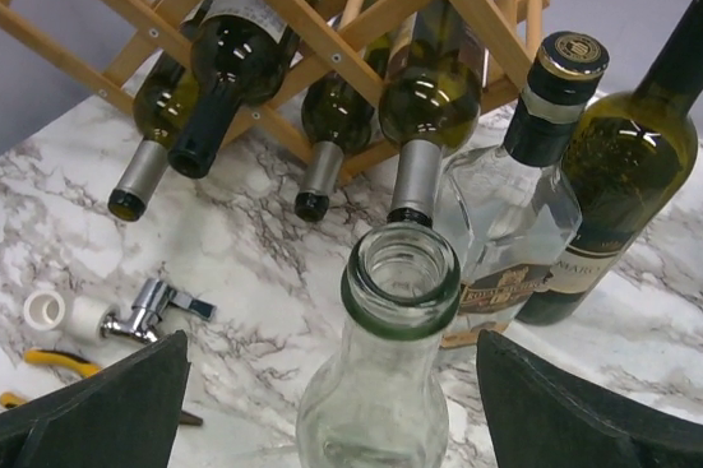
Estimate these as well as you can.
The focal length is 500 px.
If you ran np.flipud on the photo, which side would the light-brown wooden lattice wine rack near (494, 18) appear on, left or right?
right
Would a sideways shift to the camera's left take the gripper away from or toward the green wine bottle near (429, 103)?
away from
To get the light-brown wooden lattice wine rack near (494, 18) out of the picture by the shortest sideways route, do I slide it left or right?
right
